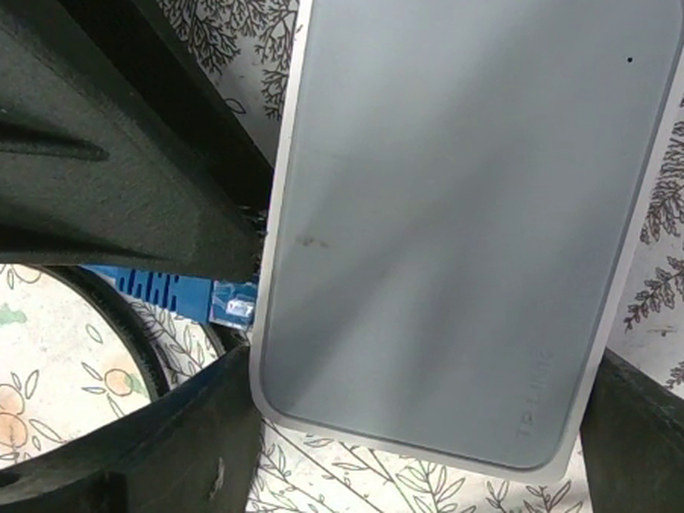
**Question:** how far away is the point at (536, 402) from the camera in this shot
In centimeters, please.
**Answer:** 12.7 centimetres.

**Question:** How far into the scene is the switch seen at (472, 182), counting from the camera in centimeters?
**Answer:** 12.0 centimetres.

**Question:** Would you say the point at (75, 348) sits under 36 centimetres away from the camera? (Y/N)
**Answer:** Y.

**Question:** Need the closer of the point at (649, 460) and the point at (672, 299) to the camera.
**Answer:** The point at (649, 460).

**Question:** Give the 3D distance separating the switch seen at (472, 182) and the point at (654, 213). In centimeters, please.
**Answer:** 4.6 centimetres.

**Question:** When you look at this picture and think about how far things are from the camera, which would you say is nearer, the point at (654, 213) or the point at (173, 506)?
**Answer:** The point at (173, 506).

